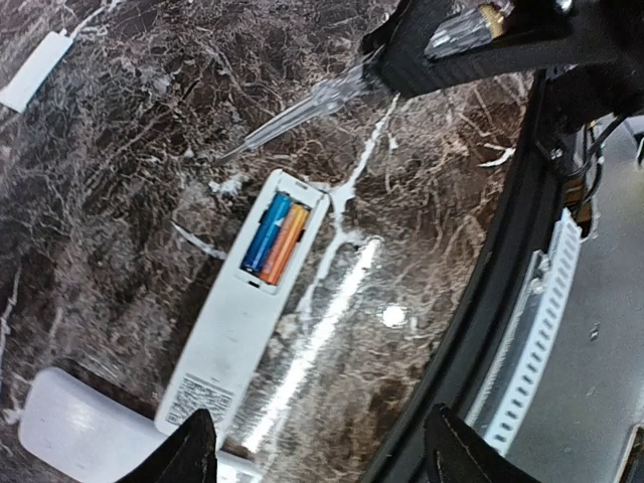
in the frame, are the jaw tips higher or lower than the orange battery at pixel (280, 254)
lower
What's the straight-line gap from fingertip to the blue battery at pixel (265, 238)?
10.0 cm
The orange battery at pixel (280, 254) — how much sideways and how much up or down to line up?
left 2.0 cm / up 1.2 cm
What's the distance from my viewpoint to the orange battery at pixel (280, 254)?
17.2 cm
